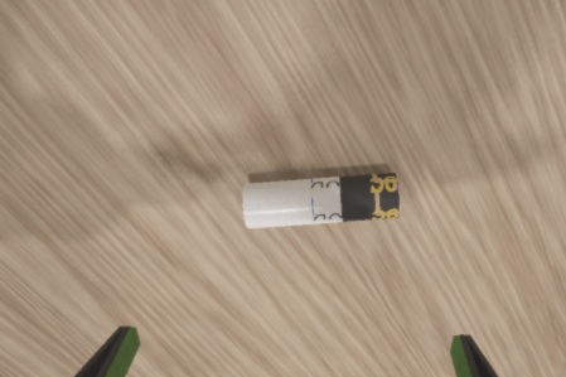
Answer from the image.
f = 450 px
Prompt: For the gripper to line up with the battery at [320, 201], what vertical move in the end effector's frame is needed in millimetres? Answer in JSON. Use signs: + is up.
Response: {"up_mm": 9}

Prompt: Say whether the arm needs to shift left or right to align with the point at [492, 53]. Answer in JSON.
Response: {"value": "right"}

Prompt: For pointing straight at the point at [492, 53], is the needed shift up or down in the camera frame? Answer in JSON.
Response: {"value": "up"}

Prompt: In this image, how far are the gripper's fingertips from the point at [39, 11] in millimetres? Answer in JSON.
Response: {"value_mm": 163}

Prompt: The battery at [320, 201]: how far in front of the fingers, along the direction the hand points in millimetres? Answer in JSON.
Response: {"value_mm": 70}

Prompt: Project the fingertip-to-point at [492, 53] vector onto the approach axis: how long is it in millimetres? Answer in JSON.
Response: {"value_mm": 92}

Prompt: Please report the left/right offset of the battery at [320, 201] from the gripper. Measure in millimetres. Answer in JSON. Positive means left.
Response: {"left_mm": -7}

